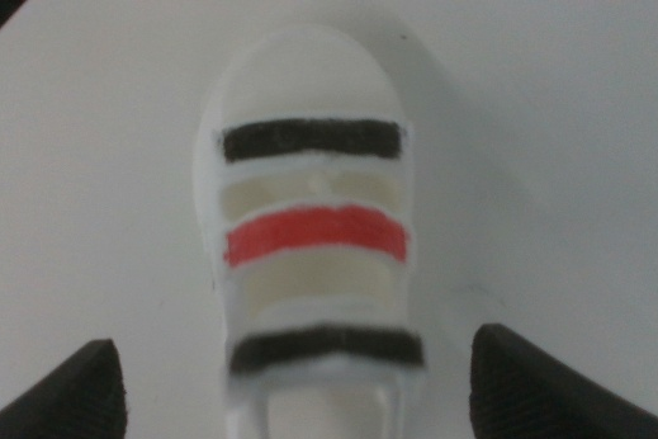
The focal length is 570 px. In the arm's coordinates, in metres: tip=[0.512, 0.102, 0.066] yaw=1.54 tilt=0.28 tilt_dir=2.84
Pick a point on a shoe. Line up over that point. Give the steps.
Shoe: at (313, 241)
Spot straight below the gripper: (305, 360)
Error right in the image ≈ 0.003 m
Error up in the image ≈ 0.025 m
Image right, in the arm's axes = (cos(yaw), sin(yaw)) = (cos(1.54), sin(1.54)) = (0.031, 1.000)
Image up, in the arm's axes = (-sin(yaw), cos(yaw)) = (-1.000, 0.031)
Move = error right × image right + error up × image up = 0.003 × (0.031, 1.000) + 0.025 × (-1.000, 0.031) = (-0.025, 0.004) m
Goal = tip + move = (0.512, 0.102) + (-0.025, 0.004) = (0.487, 0.106) m
Length of the move = √((-0.025)² + 0.004²) = 0.025 m
Lined up to begin with (within 0.02 m)? 0.025 ≥ 0.02, so no
